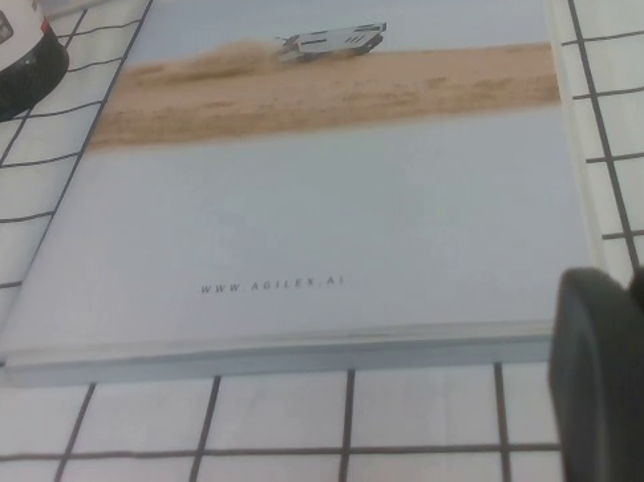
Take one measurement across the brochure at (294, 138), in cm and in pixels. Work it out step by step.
Actual size ≈ 22.0 cm
Edges: (89, 148), (568, 126)
Size in the image = sqrt((568 - 89)^2 + (148 - 126)^2) = 480 px
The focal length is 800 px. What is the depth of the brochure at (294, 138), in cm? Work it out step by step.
Depth = focal length * actual size / size in the image = 800 * 22.0 / 480 = 36.7 cm
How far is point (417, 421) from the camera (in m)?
0.25
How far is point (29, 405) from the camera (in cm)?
29.6
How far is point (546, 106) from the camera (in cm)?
32.4
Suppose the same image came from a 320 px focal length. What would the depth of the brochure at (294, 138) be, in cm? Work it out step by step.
Depth = focal length * actual size / size in the image = 320 * 22.0 / 480 = 14.7 cm
